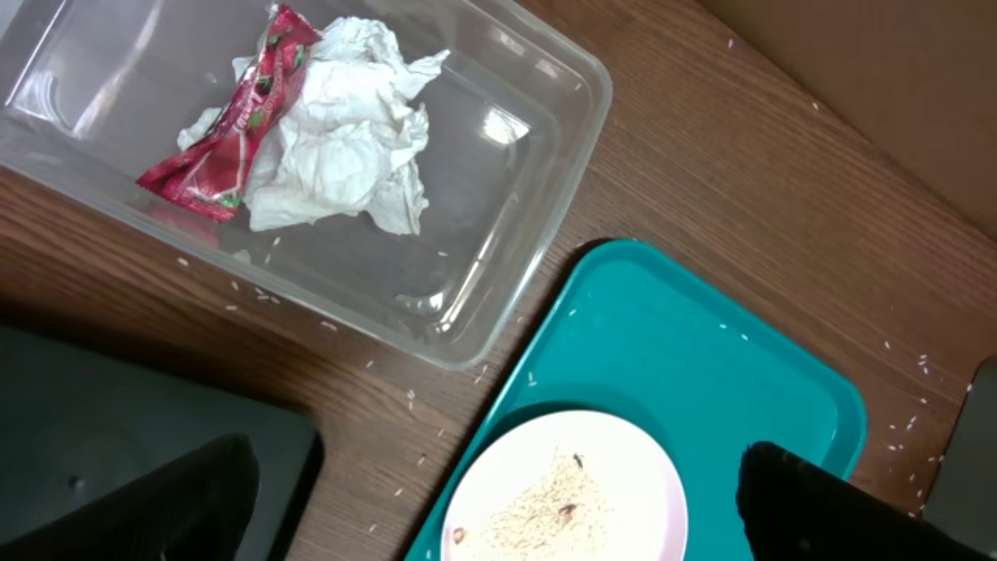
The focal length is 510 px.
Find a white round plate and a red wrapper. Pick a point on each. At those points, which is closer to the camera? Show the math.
White round plate: at (620, 452), depth ≈ 38.2 cm
Red wrapper: at (198, 179), depth ≈ 29.2 cm
Depths: 29.2 < 38.2
Closer: red wrapper
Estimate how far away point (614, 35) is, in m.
0.387
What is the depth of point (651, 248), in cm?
38.1
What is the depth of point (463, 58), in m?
0.349
